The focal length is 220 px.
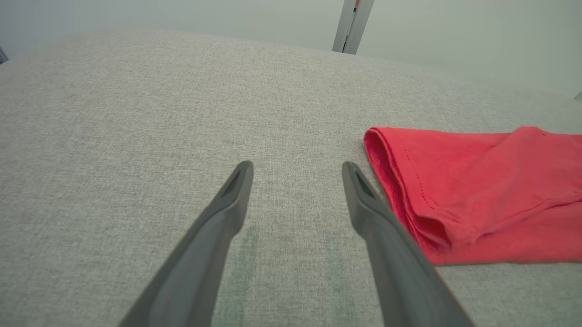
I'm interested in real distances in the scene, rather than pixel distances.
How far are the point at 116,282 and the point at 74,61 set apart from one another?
26.6 cm

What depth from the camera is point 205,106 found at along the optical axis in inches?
7.93

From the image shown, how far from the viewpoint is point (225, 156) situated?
0.166 metres

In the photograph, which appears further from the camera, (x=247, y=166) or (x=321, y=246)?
(x=321, y=246)

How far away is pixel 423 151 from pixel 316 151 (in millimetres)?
90

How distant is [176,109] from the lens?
0.635ft

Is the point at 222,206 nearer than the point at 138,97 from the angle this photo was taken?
Yes

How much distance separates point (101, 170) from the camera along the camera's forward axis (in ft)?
0.474

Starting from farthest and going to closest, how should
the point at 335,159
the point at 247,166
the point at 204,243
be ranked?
the point at 335,159 > the point at 247,166 > the point at 204,243

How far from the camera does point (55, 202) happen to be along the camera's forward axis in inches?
4.96

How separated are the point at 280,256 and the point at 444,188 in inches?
5.02

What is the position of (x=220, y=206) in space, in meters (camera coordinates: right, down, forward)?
(-0.025, 0.018, 0.076)

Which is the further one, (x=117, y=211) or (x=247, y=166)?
(x=117, y=211)

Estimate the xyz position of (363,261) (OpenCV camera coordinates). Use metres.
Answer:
(0.043, 0.064, 0.132)

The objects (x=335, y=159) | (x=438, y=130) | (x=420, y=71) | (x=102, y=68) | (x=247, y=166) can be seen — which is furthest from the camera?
(x=420, y=71)

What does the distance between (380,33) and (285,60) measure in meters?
0.467

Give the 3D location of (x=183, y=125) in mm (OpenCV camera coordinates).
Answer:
(-90, -25, 182)

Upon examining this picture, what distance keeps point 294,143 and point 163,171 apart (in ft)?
0.324

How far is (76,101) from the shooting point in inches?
7.36

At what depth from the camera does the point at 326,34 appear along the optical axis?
0.614 metres

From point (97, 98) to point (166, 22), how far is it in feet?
1.648

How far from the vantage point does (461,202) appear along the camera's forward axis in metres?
0.152

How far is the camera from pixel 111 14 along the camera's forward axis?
0.537 metres
